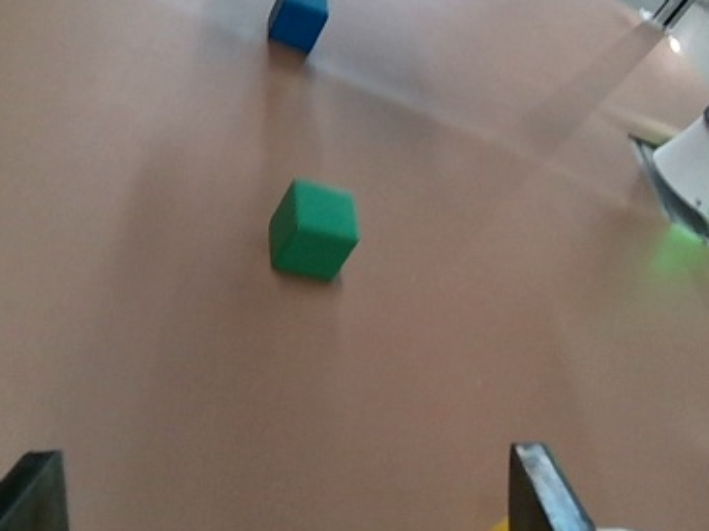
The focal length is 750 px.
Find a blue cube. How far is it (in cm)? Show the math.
Pixel: (300, 10)
Endpoints: (275, 7), (321, 26)
Apparent span = sqrt((321 - 275)^2 + (26 - 7)^2) = 50 px
Actual span ≈ 5.3 cm
Distance = focal length * actual span / apparent span = 750 * 5.3 / 50 = 79.5 cm
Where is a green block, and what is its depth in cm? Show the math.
Pixel: (313, 232)
Endpoints: (303, 274), (325, 186)
Apparent span = sqrt((325 - 303)^2 + (274 - 186)^2) = 91 px
Actual span ≈ 6.7 cm
Distance = focal length * actual span / apparent span = 750 * 6.7 / 91 = 55.2 cm
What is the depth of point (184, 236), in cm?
53.8
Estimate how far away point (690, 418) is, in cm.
64.9
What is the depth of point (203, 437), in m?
0.429
